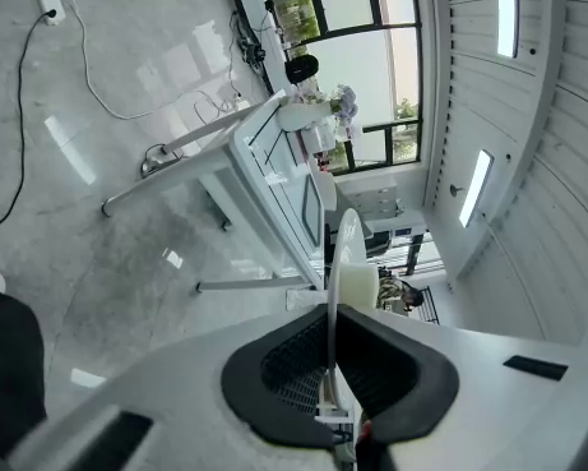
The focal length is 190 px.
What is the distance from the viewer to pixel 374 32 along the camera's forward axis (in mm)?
1797

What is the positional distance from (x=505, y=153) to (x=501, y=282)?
1771 mm

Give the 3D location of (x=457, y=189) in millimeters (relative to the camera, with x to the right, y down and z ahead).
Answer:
(2349, -620, 2123)

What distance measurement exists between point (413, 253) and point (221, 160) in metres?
7.214

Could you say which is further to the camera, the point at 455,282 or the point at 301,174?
the point at 455,282

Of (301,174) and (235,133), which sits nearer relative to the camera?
(235,133)

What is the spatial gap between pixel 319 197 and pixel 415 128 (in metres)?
3.343

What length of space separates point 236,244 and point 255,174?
4.071 ft

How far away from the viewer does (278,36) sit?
197.9 centimetres

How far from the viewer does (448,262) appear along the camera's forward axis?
3129 mm

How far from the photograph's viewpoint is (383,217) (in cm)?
395.3

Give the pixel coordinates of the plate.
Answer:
[342, 250]

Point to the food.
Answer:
[360,285]

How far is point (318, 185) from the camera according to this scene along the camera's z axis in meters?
1.578

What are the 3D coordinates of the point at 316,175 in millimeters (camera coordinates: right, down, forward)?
(193, -529, 1635)

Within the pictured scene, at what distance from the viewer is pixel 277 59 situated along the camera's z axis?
7.091ft

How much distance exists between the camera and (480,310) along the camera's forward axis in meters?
2.330

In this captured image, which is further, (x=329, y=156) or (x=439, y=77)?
(x=329, y=156)

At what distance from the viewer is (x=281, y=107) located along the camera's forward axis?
64.5 cm
